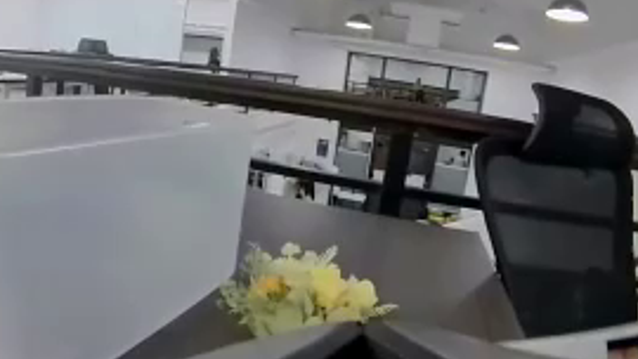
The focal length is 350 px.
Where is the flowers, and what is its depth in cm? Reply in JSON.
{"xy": [303, 291], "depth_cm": 35.3}
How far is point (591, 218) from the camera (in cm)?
61.8
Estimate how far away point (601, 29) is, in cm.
460.4
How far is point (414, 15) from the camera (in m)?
6.24
